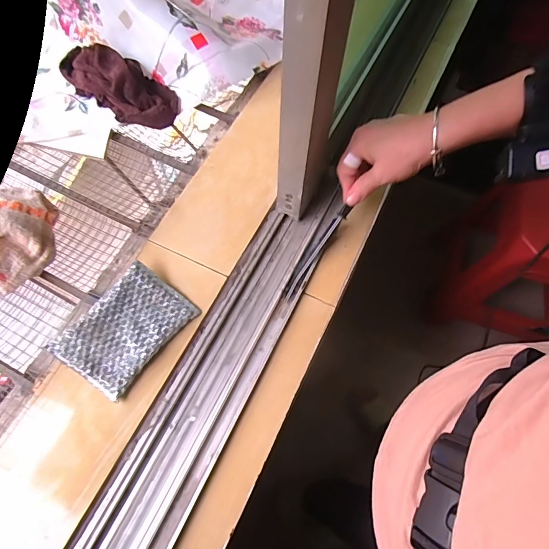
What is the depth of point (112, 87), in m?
0.53
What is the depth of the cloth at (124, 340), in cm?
41.8
